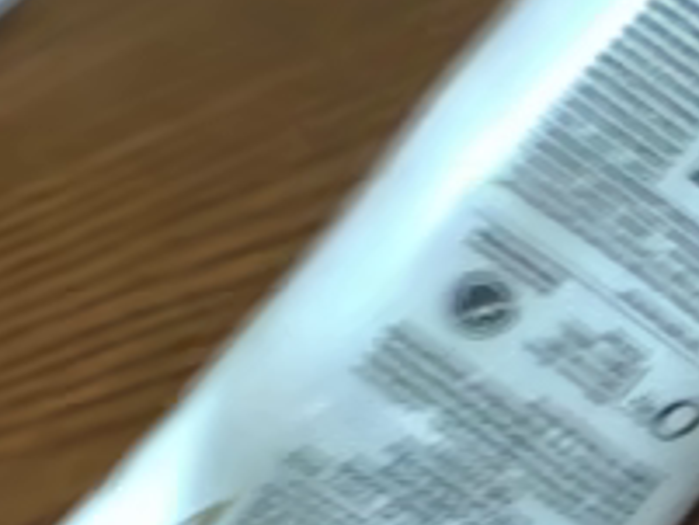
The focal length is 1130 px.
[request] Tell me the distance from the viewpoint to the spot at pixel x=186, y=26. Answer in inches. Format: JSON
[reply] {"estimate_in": 8.6}
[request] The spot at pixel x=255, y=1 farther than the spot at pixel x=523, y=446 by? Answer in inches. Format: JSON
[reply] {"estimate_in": 2.5}
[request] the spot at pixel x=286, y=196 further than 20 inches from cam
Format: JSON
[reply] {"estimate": false}
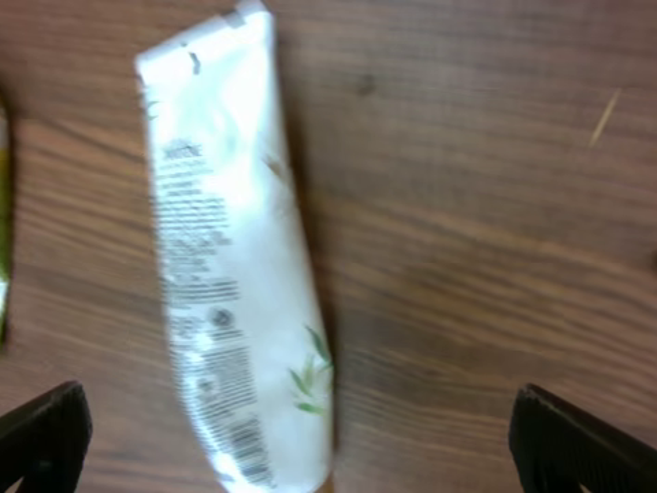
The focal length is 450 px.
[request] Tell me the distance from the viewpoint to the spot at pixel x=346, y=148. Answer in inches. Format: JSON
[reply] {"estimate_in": 7.4}
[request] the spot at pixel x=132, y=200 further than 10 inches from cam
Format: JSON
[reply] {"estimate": false}
